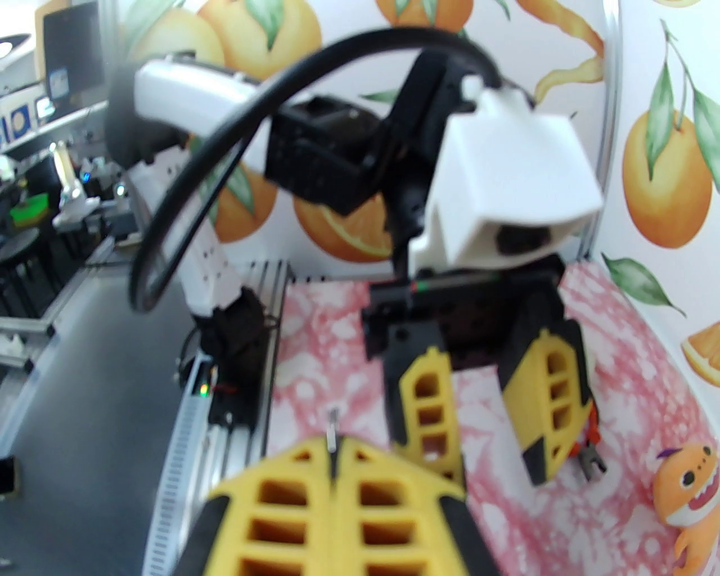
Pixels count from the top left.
From the camera, how far is pixel 473,193?
[1] 33.9 cm
[2] 8.1 cm
[3] 69.4 cm
[4] 16.6 cm
-> [2]
Order pixel 644,342 and pixel 97,149 by distance to the camera: which is closest?
[1] pixel 97,149
[2] pixel 644,342
-> [2]
How long would a straight line from pixel 473,193 to pixel 644,342 be?
[1] 68.9 cm
[2] 103.6 cm
-> [1]
